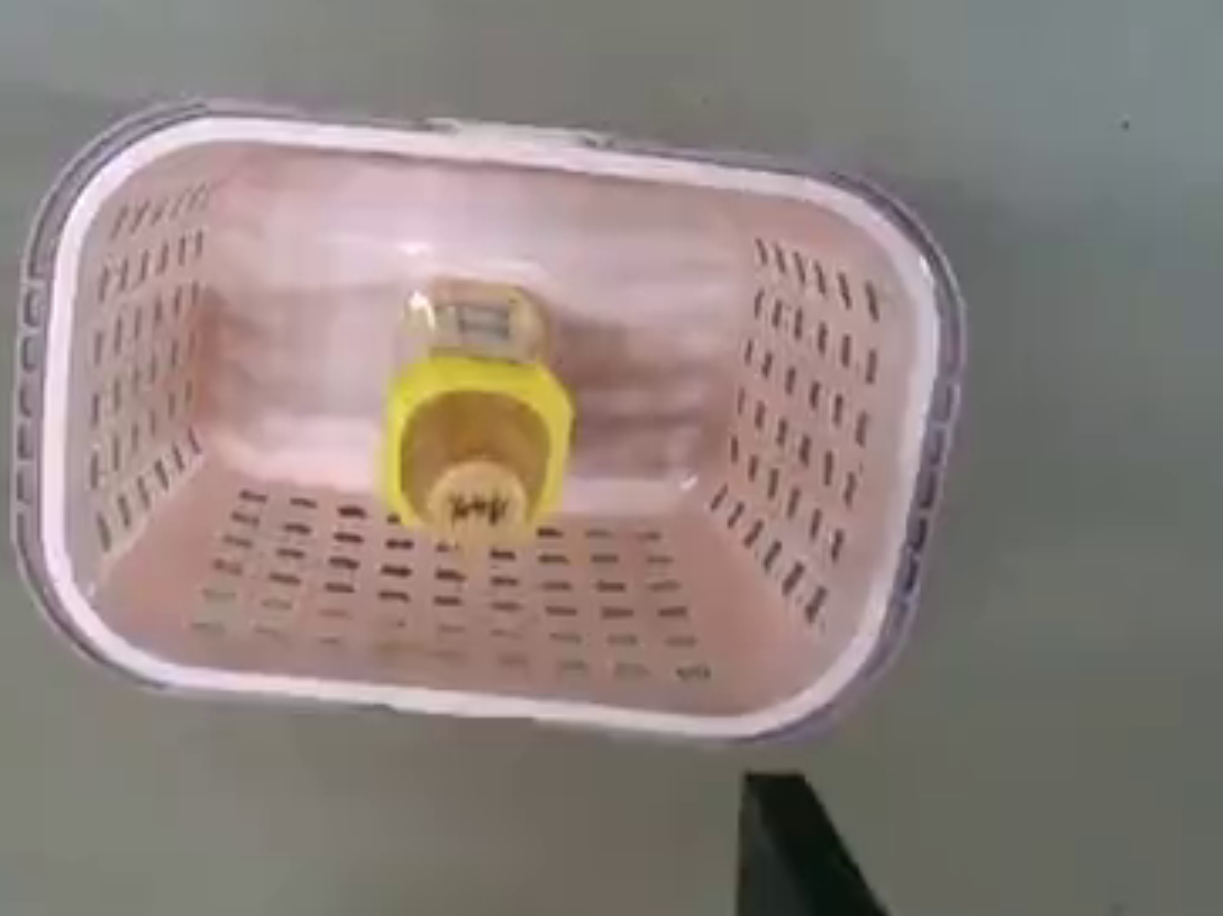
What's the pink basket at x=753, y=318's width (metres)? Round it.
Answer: 0.20 m
